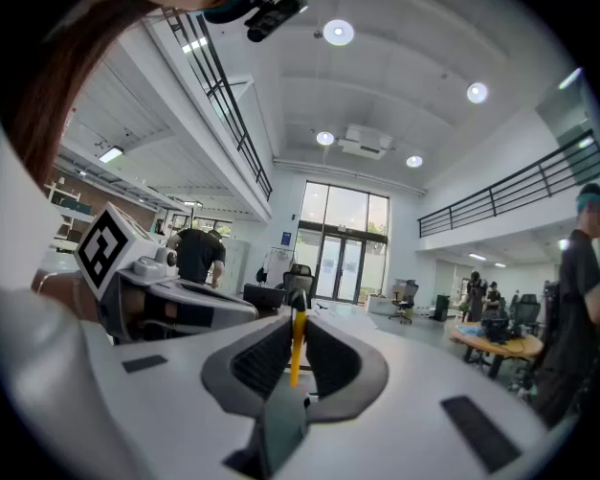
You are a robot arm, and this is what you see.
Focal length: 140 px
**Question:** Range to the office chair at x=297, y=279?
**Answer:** 1.96 metres

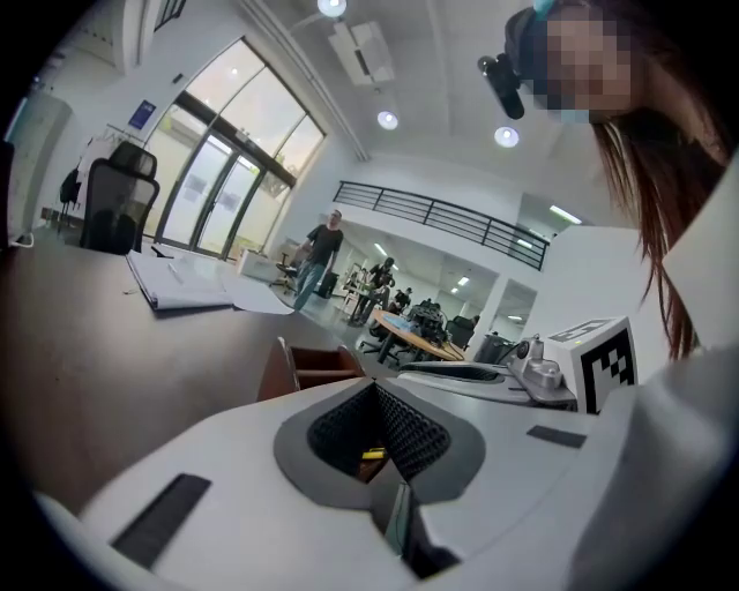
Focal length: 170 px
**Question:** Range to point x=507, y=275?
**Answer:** 3.04 metres

